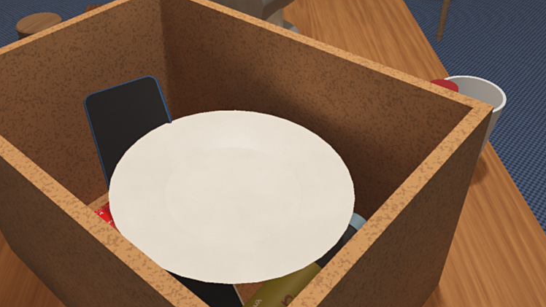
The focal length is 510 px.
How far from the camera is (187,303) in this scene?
0.834ft

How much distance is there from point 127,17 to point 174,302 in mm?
373

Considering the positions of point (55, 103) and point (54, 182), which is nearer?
point (54, 182)

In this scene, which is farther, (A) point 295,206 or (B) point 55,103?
(B) point 55,103

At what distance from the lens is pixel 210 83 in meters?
0.582

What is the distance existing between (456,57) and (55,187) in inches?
86.00

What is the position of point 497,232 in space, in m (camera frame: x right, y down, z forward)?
(0.248, 0.087, 0.564)

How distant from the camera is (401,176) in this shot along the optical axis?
457 millimetres

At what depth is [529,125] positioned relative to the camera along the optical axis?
1.865 metres

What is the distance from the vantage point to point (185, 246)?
14.54 inches

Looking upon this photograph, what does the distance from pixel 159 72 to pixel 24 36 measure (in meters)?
0.208

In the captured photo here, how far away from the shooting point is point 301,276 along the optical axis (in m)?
0.434

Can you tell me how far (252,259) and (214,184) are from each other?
0.090 m

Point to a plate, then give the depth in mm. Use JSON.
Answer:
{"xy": [231, 197], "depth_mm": 419}

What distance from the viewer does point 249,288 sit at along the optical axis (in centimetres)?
51.4

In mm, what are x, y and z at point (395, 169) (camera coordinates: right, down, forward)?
(110, 14, 457)

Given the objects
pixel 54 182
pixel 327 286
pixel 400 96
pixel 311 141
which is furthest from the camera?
pixel 311 141

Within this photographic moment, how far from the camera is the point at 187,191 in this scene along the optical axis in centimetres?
42.1
